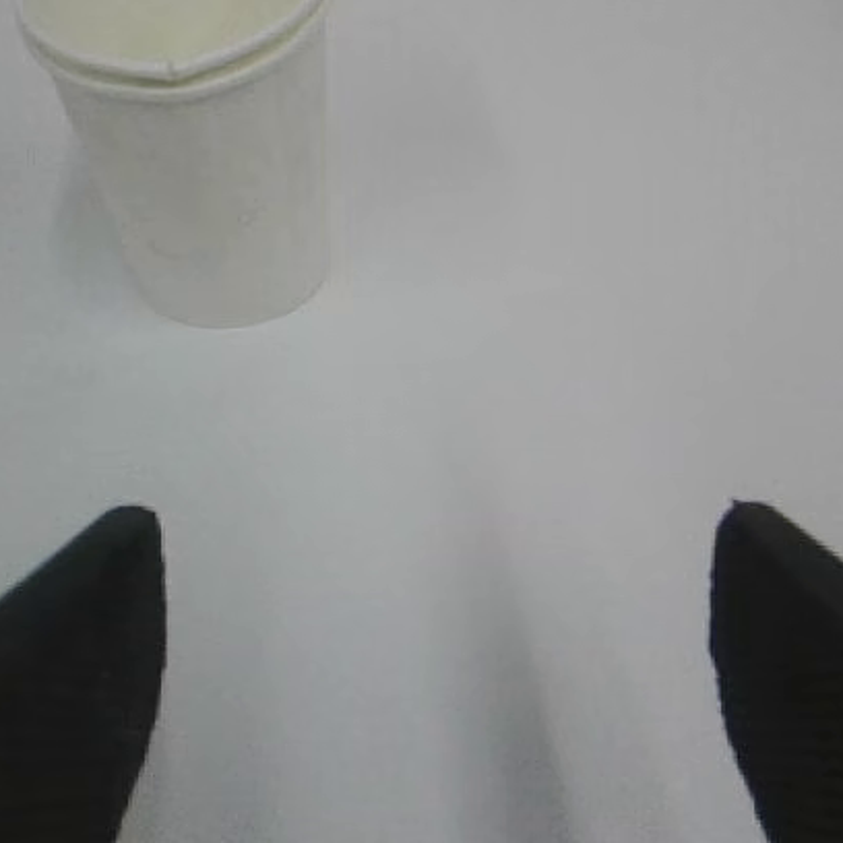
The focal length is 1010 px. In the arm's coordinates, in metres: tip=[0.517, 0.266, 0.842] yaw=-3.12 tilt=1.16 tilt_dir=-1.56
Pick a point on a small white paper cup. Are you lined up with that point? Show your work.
Small white paper cup: pixel (189, 108)
Where the gripper would land if it went straight down: (421, 838)
Offset right in the picture: about -0.048 m
Offset up in the picture: about 0.107 m
Picture right, in the arm's axes = (cos(yaw), sin(yaw)) = (cos(-3.12), sin(-3.12)) = (-1.000, -0.022)
Picture up, in the arm's axes = (-sin(yaw), cos(yaw)) = (0.022, -1.000)
Move = offset right * picture right + offset up * picture up = -0.048 * (-1.000, -0.022) + 0.107 * (0.022, -1.000) = (0.050, -0.106) m
Goal = tip + move = (0.517, 0.266) + (0.050, -0.106) = (0.567, 0.160) m
Distance to move = sqrt(0.050^2 + (-0.106)^2) = 0.117 m
Lined up (within 0.02 m)? 0.117 >= 0.02, so no
